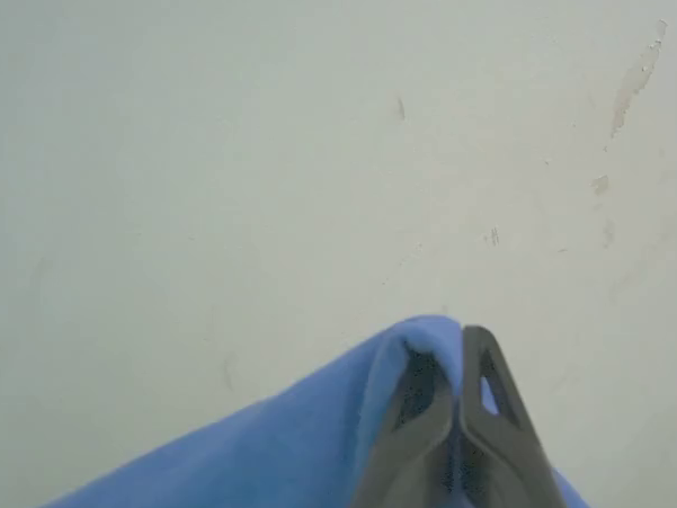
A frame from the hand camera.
<question>How far does the camera sit from the pale wall at pixel x=319, y=97? Use cm. Use a full sentence.</question>
<answer>The pale wall at pixel x=319, y=97 is at a depth of 35.4 cm.</answer>
<question>How far does the camera sit from the spot at x=365, y=127? Use cm. Use a full sentence.</question>
<answer>The spot at x=365, y=127 is at a depth of 36.7 cm.</answer>
<question>How far does the camera sit from the spot at x=32, y=260? Use cm. Use a full sentence.</question>
<answer>The spot at x=32, y=260 is at a depth of 35.9 cm.</answer>
<question>How far does the camera sit from the spot at x=274, y=273? Use cm. Use a full sentence.</question>
<answer>The spot at x=274, y=273 is at a depth of 38.8 cm.</answer>
